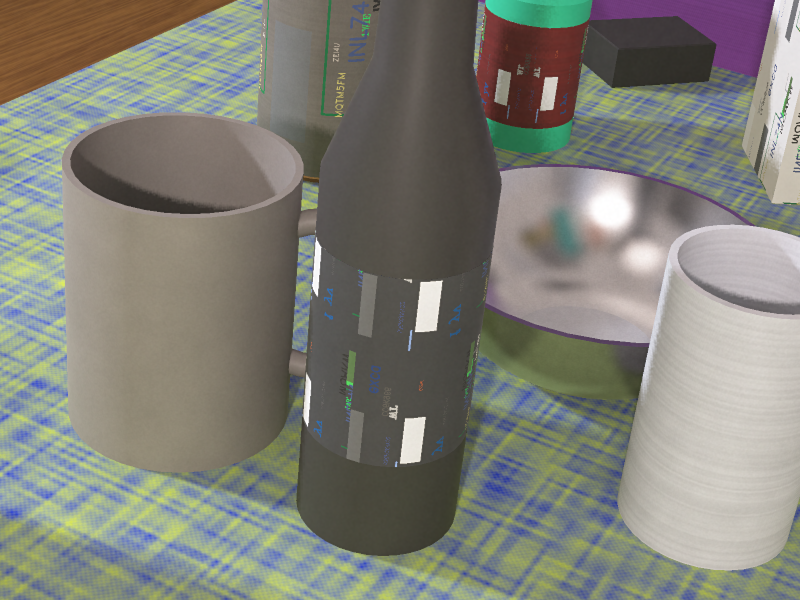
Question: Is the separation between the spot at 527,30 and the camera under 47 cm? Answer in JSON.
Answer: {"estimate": false}

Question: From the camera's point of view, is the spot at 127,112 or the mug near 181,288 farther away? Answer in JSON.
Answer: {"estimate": "spot at 127,112"}

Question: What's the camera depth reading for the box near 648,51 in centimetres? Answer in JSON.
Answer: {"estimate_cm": 93.3}

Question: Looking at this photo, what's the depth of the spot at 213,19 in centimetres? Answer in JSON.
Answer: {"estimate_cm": 97.7}

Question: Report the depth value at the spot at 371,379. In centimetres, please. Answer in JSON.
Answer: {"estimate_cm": 49.9}

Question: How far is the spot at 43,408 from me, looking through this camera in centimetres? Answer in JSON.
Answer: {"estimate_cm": 59.4}

